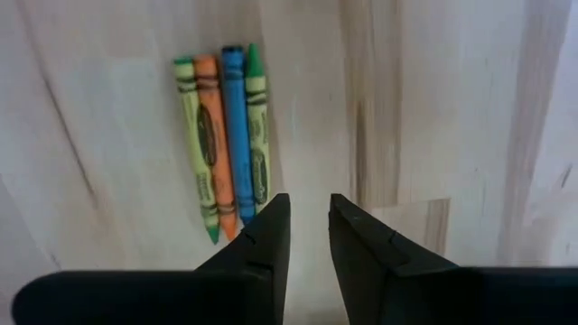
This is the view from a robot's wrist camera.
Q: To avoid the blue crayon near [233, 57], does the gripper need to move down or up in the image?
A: down
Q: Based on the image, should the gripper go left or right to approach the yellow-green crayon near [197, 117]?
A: left
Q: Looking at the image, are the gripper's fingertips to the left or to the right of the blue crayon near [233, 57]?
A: right
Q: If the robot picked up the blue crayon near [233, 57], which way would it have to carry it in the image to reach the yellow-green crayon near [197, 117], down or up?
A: down
